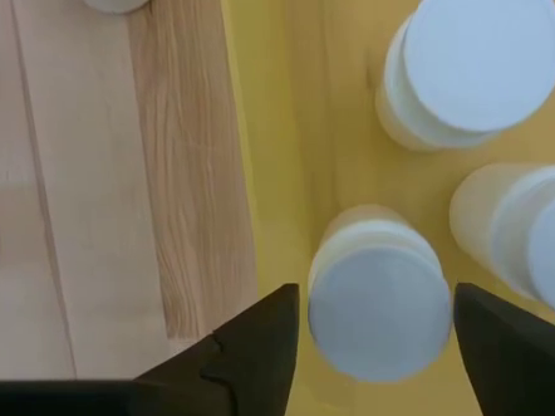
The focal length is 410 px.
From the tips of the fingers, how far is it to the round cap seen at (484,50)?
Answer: Approximately 2.5 inches.
